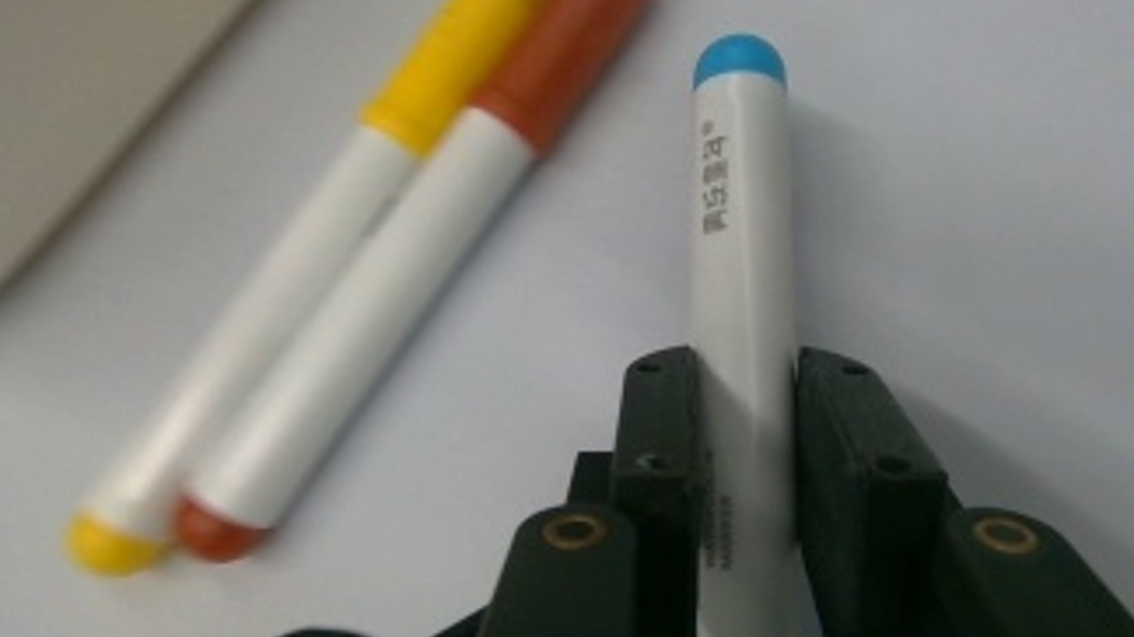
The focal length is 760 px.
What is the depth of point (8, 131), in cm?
13.8
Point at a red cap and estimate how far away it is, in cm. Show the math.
Position in the image: (537, 85)
Endpoints: (542, 9), (610, 59)
Size in pixels = sqrt((610 - 542)^2 + (59 - 9)^2) = 84 px
True size: about 1.5 cm
Depth = focal length * true size / size in pixels = 760 * 1.5 / 84 = 13.6 cm
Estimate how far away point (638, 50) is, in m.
0.150
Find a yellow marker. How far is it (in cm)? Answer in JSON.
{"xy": [120, 533], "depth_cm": 12.7}
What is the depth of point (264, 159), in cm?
15.9
